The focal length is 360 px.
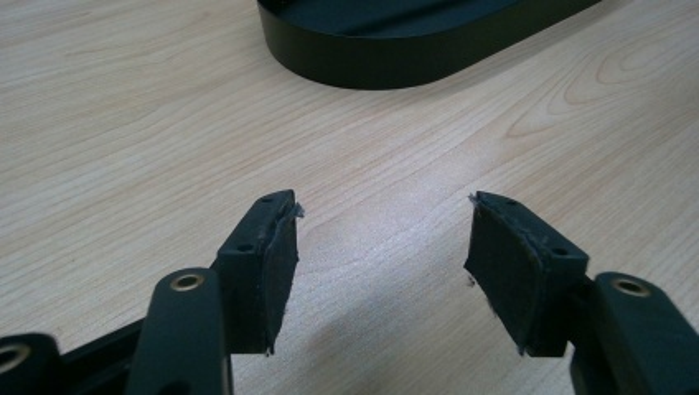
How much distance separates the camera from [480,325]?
121 millimetres

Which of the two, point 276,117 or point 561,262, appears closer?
point 561,262

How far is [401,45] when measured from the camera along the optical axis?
18.2cm

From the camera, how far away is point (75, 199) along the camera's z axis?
0.16m

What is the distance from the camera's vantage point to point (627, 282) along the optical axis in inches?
2.52

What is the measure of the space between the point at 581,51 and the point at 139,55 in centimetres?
28.3

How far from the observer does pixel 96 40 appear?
247 millimetres

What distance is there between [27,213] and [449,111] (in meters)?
0.20

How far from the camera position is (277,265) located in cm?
8.1

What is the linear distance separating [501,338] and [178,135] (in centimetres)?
17.2

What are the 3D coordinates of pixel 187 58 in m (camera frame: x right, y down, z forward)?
(-0.104, -0.090, 0.229)

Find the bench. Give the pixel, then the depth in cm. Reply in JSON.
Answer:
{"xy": [124, 124], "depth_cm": 19.1}

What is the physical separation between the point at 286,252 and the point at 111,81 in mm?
200

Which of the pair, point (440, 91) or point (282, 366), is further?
point (440, 91)

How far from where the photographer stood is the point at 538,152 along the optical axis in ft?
0.55

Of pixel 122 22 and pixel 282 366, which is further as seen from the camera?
pixel 122 22

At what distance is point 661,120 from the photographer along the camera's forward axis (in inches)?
7.05

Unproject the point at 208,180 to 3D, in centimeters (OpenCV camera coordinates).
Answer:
(-6.4, -0.8, 16.5)
